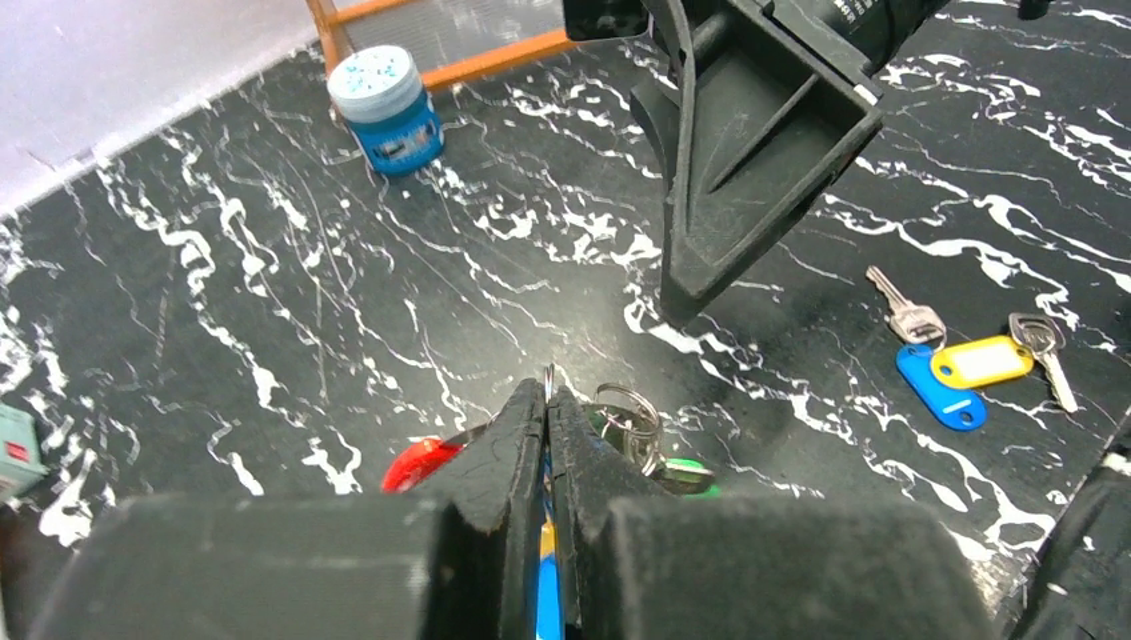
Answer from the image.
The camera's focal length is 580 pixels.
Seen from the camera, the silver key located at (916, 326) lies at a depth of 300mm.
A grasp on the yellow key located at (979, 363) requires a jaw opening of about 23mm.
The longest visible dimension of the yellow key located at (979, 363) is 48mm.
